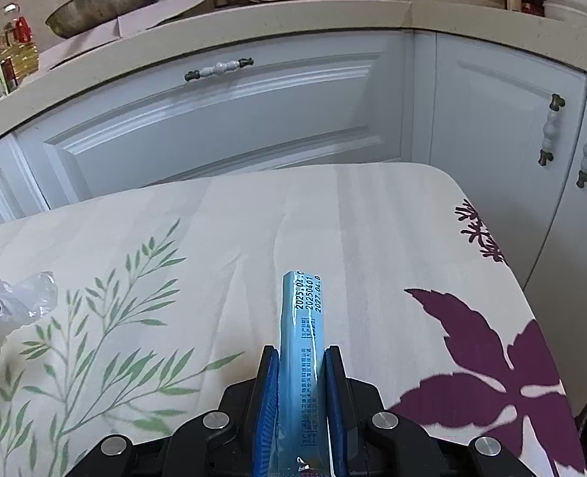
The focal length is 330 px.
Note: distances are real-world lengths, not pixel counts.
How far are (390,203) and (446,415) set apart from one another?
0.559ft

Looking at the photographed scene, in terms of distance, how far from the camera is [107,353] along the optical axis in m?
0.17

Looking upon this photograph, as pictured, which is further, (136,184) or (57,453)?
(136,184)

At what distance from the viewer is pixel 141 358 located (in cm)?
16.8

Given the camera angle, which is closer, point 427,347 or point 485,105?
point 427,347

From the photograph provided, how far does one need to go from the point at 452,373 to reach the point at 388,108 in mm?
667

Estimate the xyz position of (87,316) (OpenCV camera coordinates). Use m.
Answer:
(-0.145, 0.051, 0.198)

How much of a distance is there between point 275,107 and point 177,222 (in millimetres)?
410

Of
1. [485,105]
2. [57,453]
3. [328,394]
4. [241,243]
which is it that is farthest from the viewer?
[485,105]

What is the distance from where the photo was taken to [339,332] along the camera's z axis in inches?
6.58

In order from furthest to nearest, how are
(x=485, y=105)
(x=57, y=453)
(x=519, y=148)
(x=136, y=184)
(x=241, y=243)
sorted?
(x=136, y=184)
(x=485, y=105)
(x=519, y=148)
(x=241, y=243)
(x=57, y=453)

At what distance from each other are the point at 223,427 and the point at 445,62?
2.305ft

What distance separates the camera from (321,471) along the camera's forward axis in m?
0.09

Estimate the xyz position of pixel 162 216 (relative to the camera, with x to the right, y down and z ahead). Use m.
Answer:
(-0.117, -0.021, 0.286)

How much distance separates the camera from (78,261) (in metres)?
0.25

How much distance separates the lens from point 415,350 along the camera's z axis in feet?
0.50

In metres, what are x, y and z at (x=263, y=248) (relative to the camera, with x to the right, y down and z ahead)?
(-0.020, 0.007, 0.229)

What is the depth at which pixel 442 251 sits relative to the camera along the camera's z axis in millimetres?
205

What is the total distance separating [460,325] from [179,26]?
558 millimetres

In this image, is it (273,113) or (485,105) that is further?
(273,113)

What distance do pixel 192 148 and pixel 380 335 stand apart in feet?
1.75

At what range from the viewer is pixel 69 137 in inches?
18.94

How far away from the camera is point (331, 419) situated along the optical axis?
0.08 meters
